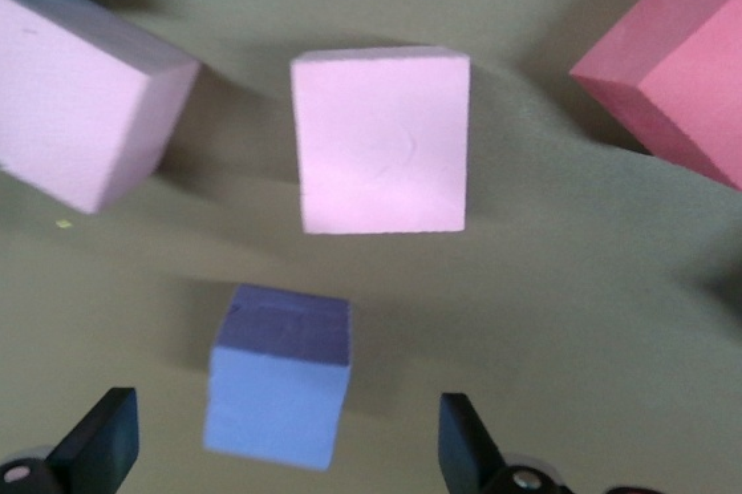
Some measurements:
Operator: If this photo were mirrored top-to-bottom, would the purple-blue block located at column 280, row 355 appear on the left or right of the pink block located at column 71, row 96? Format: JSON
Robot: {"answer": "right"}
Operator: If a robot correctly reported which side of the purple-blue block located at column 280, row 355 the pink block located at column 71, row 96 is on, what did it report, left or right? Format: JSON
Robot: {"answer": "left"}
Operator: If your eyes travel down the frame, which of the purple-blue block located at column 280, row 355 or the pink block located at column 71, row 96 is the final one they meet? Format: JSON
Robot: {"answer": "the purple-blue block"}
